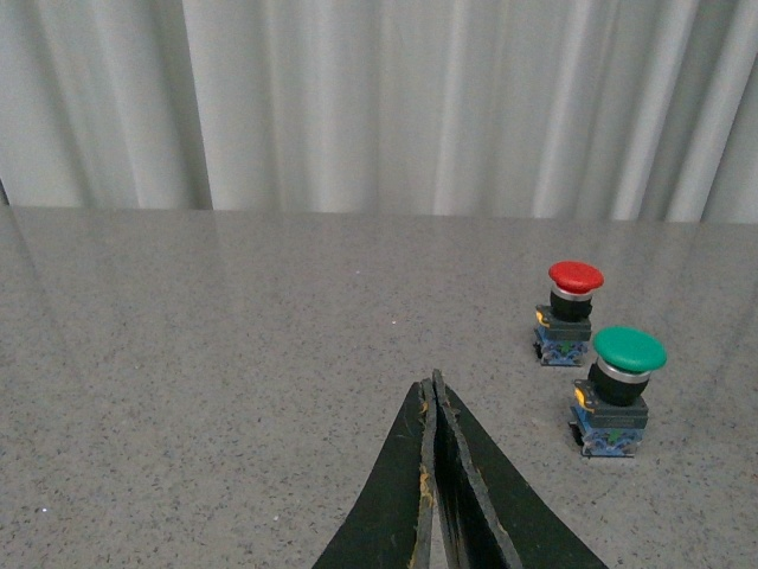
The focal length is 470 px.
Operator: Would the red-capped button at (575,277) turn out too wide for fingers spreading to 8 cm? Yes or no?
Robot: No
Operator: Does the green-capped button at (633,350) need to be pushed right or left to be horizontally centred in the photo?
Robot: Left
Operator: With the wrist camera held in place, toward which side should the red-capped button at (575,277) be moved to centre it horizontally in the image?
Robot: Left
